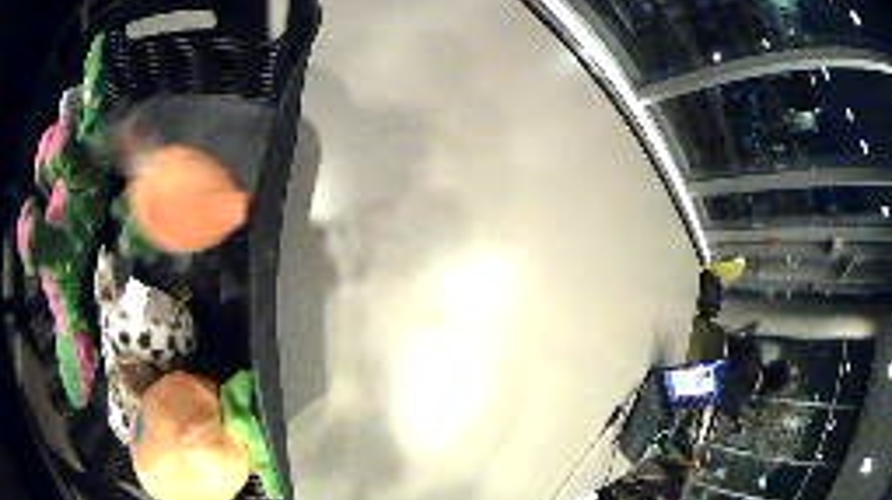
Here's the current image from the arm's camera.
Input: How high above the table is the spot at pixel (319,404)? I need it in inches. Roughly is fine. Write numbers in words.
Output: Zero inches
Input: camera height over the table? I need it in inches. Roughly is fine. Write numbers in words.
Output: Ten inches
